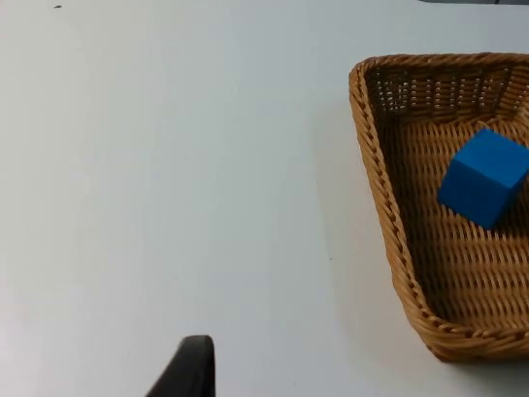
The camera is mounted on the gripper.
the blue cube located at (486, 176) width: 5.5 cm.
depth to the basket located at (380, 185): 45.7 cm.
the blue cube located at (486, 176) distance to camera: 46.1 cm.
